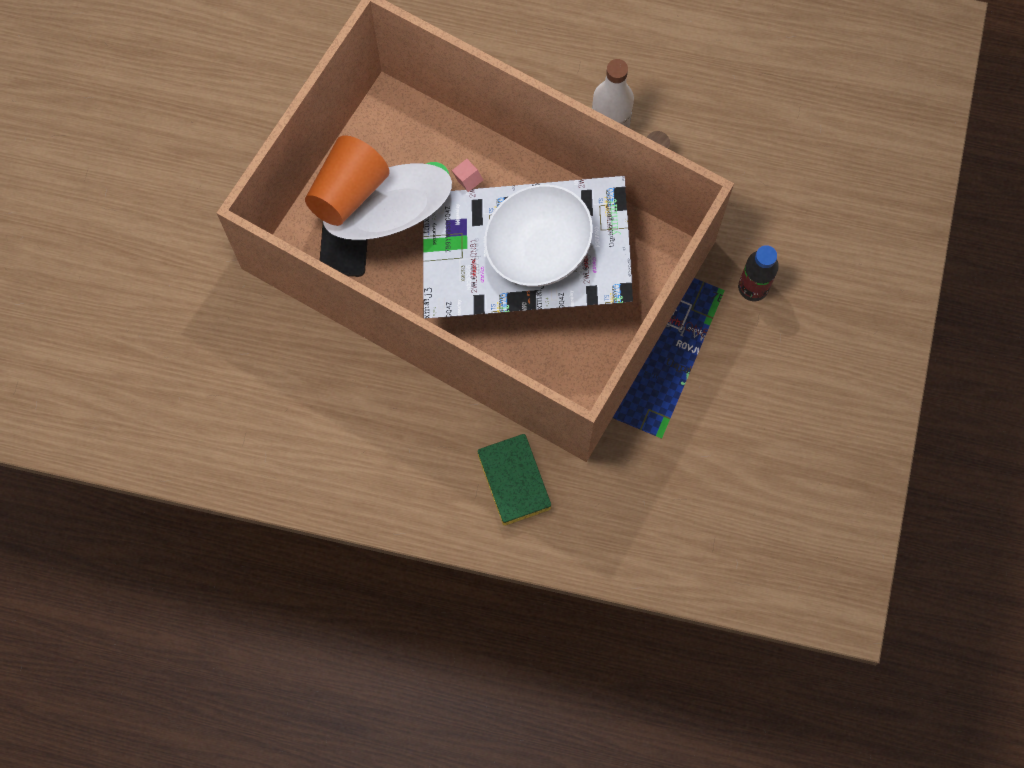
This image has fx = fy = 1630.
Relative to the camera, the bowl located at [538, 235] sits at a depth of 234 cm.
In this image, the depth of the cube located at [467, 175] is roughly 238 cm.
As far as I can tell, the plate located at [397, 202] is 240 cm from the camera.
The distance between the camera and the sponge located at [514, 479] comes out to 236 cm.
